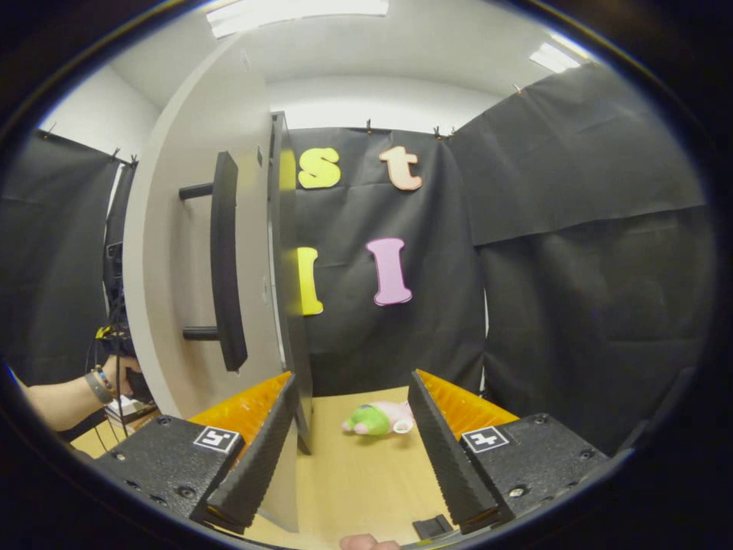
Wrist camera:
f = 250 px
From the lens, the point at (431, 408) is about 94 millimeters away.
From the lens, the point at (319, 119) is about 913 millimeters away.
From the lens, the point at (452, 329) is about 889 millimeters away.
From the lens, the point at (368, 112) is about 954 millimeters away.
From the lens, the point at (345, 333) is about 827 millimeters away.
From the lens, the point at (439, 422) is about 81 millimeters away.
